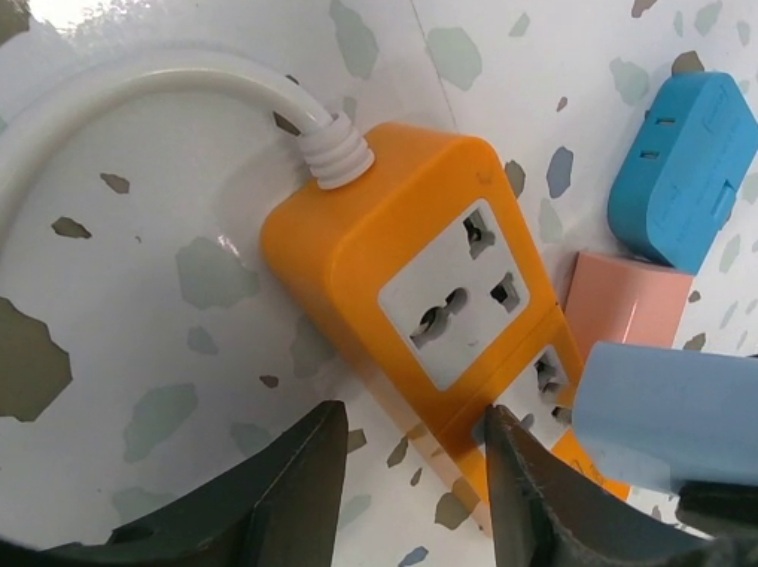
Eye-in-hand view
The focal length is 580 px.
In the camera view, is neither 'the gripper is right of the pink block near (623, 299)' nor 'the pink block near (623, 299) is left of the gripper' false?
no
Which word, right or left, makes 'the blue adapter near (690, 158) is not to the ___ of the gripper' true from the camera's view?
left
